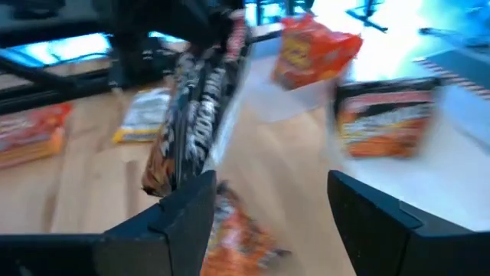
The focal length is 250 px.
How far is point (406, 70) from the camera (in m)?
2.129
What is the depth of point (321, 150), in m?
0.375
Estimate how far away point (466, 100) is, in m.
1.780
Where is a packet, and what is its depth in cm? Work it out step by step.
Pixel: (383, 110)
Edges: (336, 122), (431, 116)
Apparent size = √((431 − 336)² + (122 − 116)²) = 95 px
True size ≈ 11.9 cm
Depth = focal length × true size / apparent size = 250 × 11.9 / 95 = 31.3 cm
